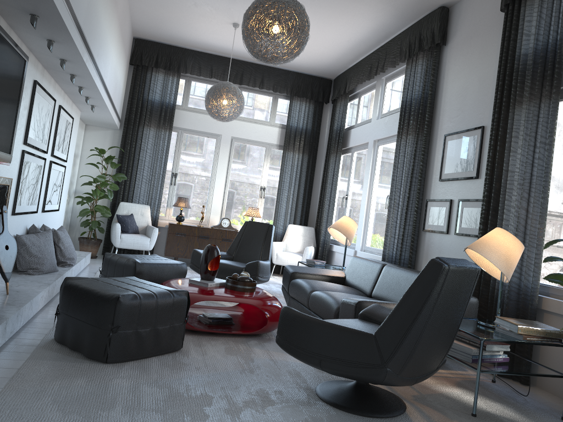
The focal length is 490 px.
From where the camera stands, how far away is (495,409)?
8.92 feet

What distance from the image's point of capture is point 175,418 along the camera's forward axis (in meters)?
2.05

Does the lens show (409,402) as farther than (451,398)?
No

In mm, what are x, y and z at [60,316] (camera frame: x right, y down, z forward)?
(-1287, 728, 2839)

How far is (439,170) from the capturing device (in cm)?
483

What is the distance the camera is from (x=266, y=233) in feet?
18.2

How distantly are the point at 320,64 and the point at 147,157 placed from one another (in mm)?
2988

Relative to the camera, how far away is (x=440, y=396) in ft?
9.18

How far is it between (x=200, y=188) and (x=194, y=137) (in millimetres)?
812

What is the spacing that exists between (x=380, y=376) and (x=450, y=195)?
2.78 m

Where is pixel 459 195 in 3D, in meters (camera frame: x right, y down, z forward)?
(1.63, 0.04, 4.45)

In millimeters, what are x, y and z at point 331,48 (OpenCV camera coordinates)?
(686, -1971, 6718)

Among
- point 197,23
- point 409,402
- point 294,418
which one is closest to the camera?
point 294,418

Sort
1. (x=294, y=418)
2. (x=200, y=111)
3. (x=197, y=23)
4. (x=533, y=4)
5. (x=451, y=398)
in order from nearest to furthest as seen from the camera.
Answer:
(x=294, y=418) → (x=451, y=398) → (x=533, y=4) → (x=197, y=23) → (x=200, y=111)

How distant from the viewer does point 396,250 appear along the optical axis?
514 centimetres

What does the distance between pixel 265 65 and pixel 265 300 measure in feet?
16.8

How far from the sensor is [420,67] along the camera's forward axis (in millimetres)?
5322

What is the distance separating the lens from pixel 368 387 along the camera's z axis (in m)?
2.54

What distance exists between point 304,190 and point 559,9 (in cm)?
491

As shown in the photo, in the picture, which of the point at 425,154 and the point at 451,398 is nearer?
the point at 451,398

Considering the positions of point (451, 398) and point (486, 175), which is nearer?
point (451, 398)

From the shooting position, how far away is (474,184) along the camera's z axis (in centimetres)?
426

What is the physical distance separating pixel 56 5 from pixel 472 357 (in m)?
2.99
